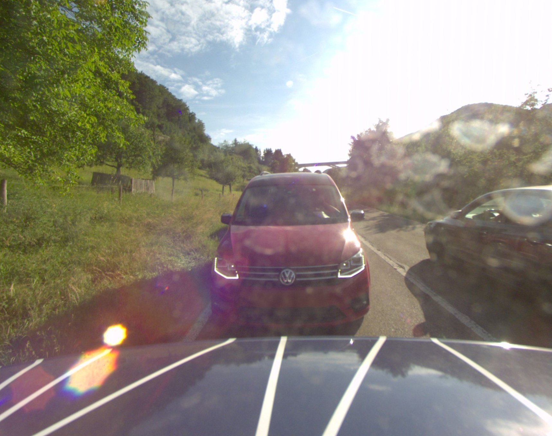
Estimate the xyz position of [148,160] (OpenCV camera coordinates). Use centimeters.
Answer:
(-703, -317, 1615)

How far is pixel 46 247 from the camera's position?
18.6 feet

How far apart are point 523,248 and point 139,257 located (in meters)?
5.99

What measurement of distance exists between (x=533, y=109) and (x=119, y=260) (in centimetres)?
2183

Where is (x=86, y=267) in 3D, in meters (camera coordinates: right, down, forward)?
(-3.36, 0.85, 5.41)

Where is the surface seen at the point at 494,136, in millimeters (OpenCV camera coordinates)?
(13198, -4865, 16810)

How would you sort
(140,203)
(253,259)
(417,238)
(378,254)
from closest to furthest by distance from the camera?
(253,259)
(378,254)
(417,238)
(140,203)

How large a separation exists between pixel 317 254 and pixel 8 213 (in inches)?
268

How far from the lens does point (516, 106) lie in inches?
707

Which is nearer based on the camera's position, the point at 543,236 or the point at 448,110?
the point at 543,236

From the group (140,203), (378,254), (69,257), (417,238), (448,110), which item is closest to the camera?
(69,257)

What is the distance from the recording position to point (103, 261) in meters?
5.27

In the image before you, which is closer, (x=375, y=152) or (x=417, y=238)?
(x=417, y=238)

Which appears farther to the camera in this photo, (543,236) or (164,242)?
(164,242)

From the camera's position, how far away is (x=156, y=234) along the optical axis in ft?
28.1

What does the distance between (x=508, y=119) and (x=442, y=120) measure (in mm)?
5807

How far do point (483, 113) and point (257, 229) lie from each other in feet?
61.8

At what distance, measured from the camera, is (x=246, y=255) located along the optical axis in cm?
320

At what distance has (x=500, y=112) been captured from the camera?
16.1 m

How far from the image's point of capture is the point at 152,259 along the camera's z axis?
6.44m

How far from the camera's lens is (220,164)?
3229 cm

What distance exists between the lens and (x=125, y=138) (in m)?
14.8

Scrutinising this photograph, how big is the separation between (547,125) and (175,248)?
19.7 m
